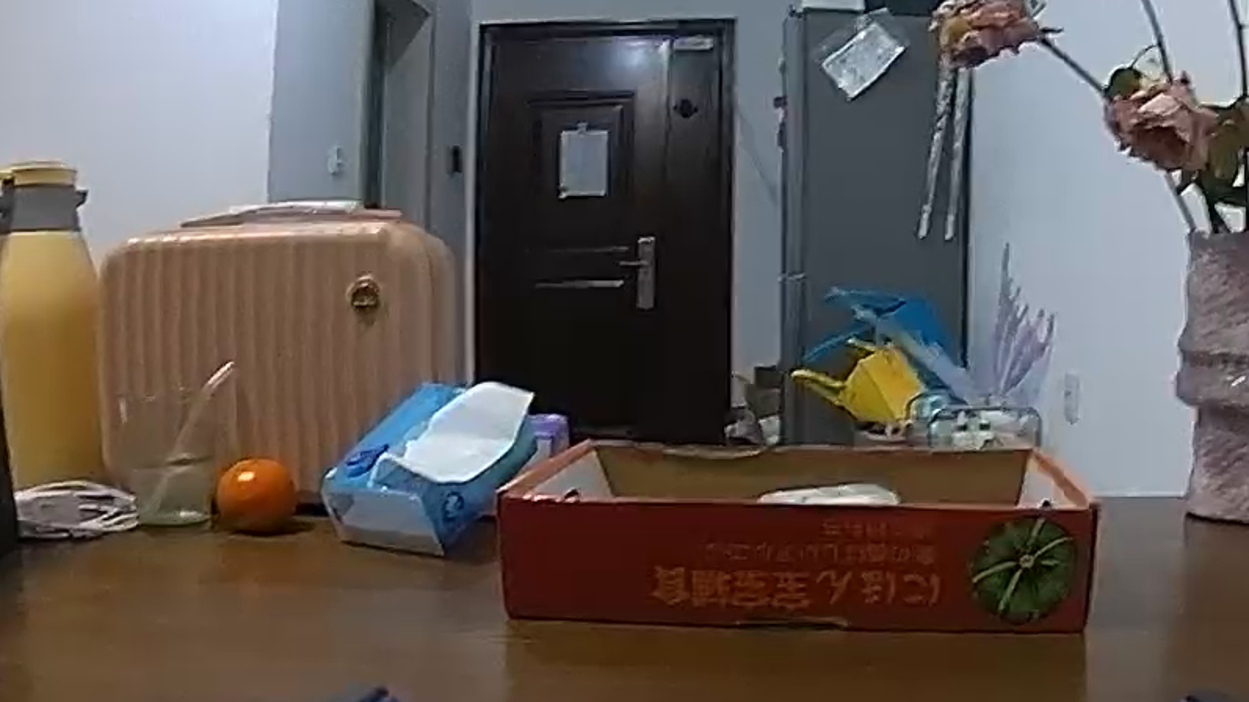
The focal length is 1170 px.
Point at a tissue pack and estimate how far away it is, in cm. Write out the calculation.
Position in the image: (470, 434)
Opposite edges: (358, 543), (511, 390)
Apparent size = sqrt((511 - 358)**2 + (543 - 390)**2) = 216 px
Real size ~ 15.8 cm
Depth = focal length * real size / apparent size = 1170 * 15.8 / 216 = 85.6 cm
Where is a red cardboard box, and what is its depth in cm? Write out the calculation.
Position in the image: (610, 535)
Opposite edges: (500, 531), (1093, 542)
Apparent size = sqrt((1093 - 500)**2 + (542 - 531)**2) = 593 px
Real size ~ 32.2 cm
Depth = focal length * real size / apparent size = 1170 * 32.2 / 593 = 63.5 cm
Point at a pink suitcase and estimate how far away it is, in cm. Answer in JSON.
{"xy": [331, 307], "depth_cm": 88.3}
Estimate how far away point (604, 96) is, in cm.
507.0
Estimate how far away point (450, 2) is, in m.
4.691
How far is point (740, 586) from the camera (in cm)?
62.4
